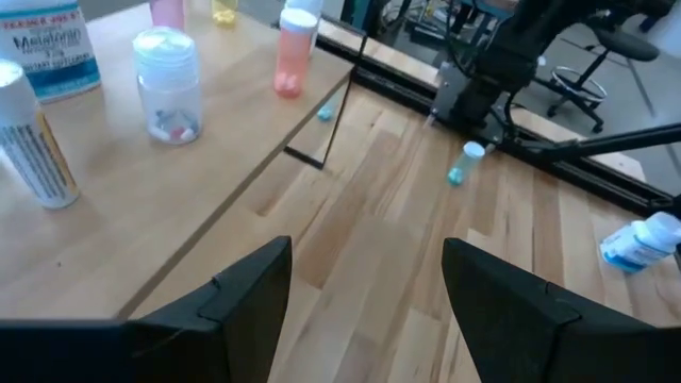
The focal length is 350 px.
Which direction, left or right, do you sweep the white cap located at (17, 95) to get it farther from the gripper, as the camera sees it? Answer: left
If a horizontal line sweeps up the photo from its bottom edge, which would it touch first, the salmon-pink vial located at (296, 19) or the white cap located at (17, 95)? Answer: the white cap
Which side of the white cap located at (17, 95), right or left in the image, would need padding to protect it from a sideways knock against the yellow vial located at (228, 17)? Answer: right
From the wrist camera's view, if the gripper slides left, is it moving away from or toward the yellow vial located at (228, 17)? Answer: toward
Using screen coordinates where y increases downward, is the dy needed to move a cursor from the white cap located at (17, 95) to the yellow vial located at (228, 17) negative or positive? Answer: negative
